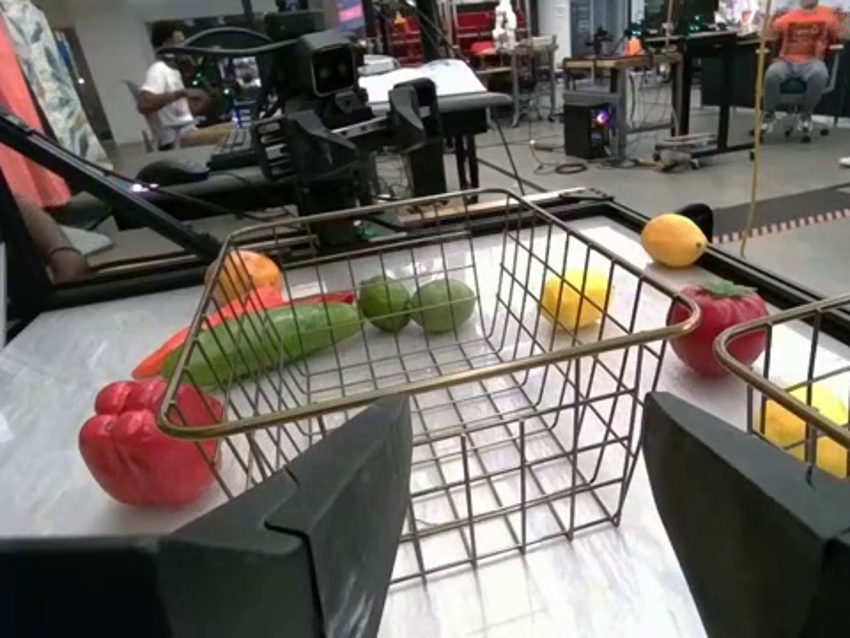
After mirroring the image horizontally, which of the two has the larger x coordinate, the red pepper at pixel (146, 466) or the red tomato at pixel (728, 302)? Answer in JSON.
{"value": "the red pepper"}
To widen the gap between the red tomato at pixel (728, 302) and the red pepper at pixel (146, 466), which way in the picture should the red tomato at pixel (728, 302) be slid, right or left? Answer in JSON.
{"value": "right"}
